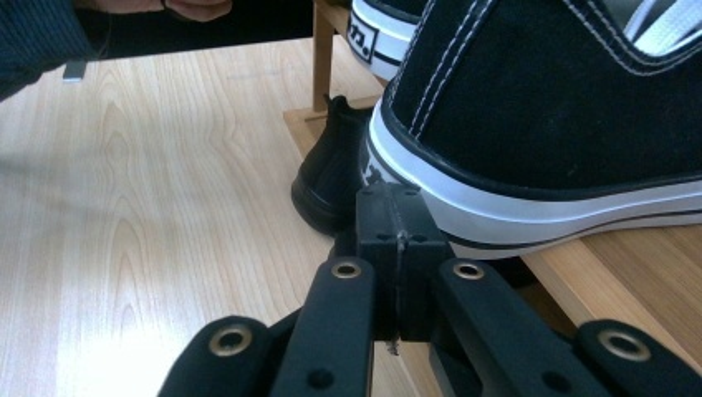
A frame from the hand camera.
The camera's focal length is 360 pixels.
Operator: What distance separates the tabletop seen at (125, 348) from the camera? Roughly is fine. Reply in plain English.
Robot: About 27 cm.
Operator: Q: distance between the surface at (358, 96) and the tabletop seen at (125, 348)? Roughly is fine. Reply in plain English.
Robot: About 38 cm apart.
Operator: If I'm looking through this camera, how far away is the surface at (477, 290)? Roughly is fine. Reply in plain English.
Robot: Somewhere near 7 cm.
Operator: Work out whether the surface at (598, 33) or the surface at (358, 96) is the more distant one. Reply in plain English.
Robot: I think the surface at (358, 96).
